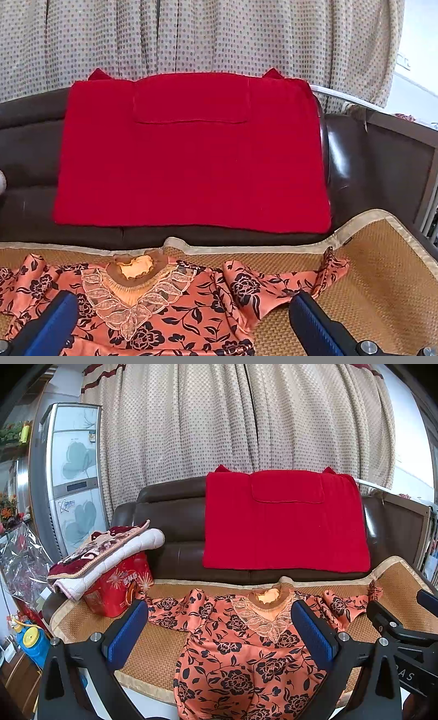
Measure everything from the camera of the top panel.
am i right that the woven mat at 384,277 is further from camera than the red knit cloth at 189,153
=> Nope
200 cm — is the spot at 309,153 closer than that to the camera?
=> Yep
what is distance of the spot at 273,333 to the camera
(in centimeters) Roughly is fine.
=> It's 42 cm away.
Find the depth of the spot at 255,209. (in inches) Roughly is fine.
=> It's roughly 30 in from the lens.
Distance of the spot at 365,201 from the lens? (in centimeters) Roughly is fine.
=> Looks like 86 cm.
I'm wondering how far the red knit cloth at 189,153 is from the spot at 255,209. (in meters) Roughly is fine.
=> Roughly 0.26 m in a straight line.
